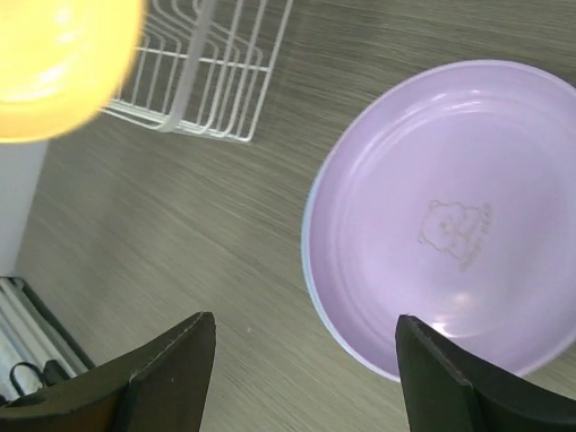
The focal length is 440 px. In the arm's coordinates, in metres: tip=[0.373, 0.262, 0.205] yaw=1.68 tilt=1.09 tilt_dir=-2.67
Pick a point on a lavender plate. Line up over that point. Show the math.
Lavender plate: at (470, 209)
Going straight down, the gripper lands at: (450, 318)
Gap right in the image ≈ 0.015 m
Gap up in the image ≈ 0.069 m
Image right, in the arm's axes = (cos(yaw), sin(yaw)) = (cos(1.68), sin(1.68)) = (-0.109, 0.994)
Image up, in the arm's axes = (-sin(yaw), cos(yaw)) = (-0.994, -0.109)
Move = gap right · image right + gap up · image up = 0.015 · (-0.109, 0.994) + 0.069 · (-0.994, -0.109) = (-0.070, 0.007) m
Goal = tip + move = (0.373, 0.262) + (-0.070, 0.007) = (0.303, 0.269) m
Distance to move = √((-0.070)² + 0.007²) = 0.070 m
Lined up already (within 0.02 m)? 0.070 ≥ 0.02, so no
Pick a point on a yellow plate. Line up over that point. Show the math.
Yellow plate: at (36, 65)
Going straight down, the gripper lands at: (450, 318)
Gap right in the image ≈ -0.158 m
Gap up in the image ≈ 0.132 m
Image right, in the arm's axes = (cos(yaw), sin(yaw)) = (cos(1.68), sin(1.68)) = (-0.109, 0.994)
Image up, in the arm's axes = (-sin(yaw), cos(yaw)) = (-0.994, -0.109)
Move = gap right · image right + gap up · image up = -0.158 · (-0.109, 0.994) + 0.132 · (-0.994, -0.109) = (-0.114, -0.171) m
Goal = tip + move = (0.373, 0.262) + (-0.114, -0.171) = (0.259, 0.091) m
Distance to move = √((-0.114)² + (-0.171)²) = 0.206 m
Lined up already (within 0.02 m)? 0.206 ≥ 0.02, so no
